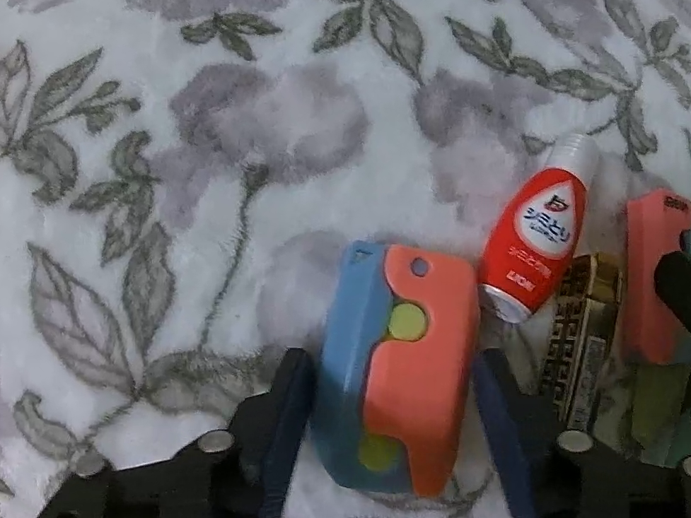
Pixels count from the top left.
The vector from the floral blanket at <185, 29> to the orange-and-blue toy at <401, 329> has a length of 5.2 inches.
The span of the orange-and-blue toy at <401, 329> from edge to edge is 1.6 inches.
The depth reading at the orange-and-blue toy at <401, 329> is 4.5 inches.
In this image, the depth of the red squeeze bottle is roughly 5.1 inches.
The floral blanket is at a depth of 5.3 inches.
